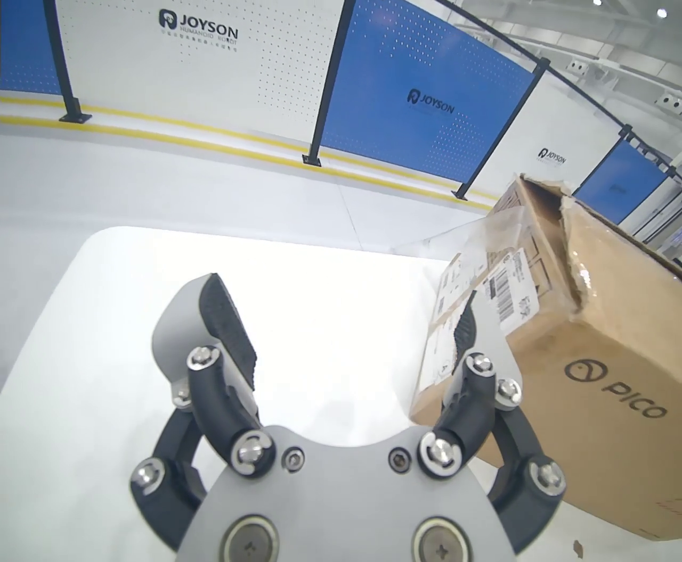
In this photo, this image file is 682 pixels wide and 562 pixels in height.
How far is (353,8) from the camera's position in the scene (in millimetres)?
1308

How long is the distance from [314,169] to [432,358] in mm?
1885

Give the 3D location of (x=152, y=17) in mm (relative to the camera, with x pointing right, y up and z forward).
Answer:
(-963, 1298, 1111)

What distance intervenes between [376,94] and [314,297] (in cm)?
189.0

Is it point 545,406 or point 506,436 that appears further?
point 545,406

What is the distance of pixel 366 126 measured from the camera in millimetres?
1808

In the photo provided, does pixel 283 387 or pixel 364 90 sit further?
pixel 364 90

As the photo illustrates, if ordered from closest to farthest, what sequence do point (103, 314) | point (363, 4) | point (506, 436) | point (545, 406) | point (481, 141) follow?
point (506, 436) → point (545, 406) → point (103, 314) → point (363, 4) → point (481, 141)

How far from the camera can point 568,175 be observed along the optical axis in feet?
8.17

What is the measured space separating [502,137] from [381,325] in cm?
250.0

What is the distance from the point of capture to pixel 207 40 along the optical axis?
1254mm

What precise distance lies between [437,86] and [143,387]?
220.6 centimetres

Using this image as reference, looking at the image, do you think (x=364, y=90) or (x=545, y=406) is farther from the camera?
(x=364, y=90)

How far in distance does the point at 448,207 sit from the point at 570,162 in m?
1.43

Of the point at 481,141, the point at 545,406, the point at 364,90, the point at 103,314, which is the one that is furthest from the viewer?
the point at 481,141

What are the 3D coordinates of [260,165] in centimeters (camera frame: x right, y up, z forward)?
(-57.5, 76.4, 165.4)

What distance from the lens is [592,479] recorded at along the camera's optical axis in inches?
6.86

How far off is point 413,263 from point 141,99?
1.91 metres

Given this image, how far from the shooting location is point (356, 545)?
0.05m

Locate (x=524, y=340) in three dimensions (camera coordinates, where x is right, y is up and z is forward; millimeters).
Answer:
(101, -34, 142)

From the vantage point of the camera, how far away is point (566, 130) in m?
2.08

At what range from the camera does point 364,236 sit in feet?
4.89

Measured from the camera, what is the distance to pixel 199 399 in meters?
0.07
